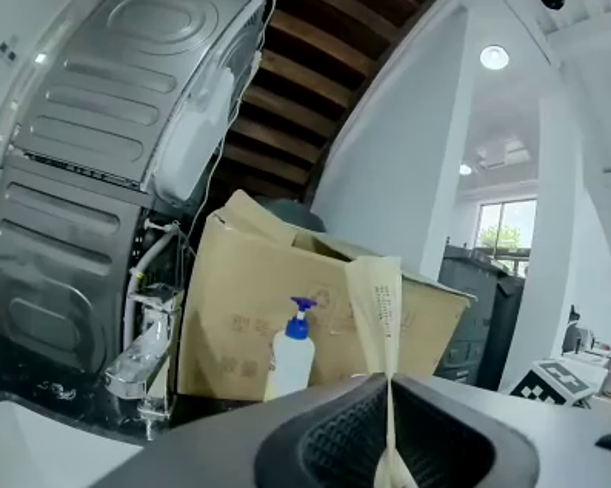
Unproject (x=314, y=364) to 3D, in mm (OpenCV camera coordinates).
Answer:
(7, 204, 374)

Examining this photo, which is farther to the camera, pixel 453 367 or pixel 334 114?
pixel 334 114

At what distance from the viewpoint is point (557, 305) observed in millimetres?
678

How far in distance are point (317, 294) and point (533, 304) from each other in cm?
126.7

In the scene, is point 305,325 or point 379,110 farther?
point 379,110

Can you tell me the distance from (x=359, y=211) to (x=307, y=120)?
0.943 meters

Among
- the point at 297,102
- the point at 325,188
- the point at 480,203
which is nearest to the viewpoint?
the point at 297,102

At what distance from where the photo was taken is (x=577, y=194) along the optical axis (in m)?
0.697

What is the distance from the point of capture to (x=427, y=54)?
3.484 ft

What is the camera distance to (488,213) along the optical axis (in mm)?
4612

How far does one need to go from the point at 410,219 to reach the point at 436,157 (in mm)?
260

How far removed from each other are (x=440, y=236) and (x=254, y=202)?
658mm

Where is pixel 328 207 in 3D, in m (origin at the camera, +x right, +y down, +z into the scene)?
(0.172, -0.289, 1.816)

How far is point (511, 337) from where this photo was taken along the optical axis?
96.0 centimetres

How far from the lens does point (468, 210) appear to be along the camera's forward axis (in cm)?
470.9

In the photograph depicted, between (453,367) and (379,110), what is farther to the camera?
(379,110)

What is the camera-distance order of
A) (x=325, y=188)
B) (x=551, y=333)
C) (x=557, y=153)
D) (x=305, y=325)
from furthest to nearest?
(x=325, y=188) > (x=557, y=153) > (x=551, y=333) > (x=305, y=325)

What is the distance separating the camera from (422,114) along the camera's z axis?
928 millimetres

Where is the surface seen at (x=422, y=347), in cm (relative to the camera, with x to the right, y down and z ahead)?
(23.7, 22.1, 41.6)

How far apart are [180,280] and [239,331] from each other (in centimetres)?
69.2

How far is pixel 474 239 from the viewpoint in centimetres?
461.9

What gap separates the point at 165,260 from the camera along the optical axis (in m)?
0.771

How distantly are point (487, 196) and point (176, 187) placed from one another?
6351 millimetres
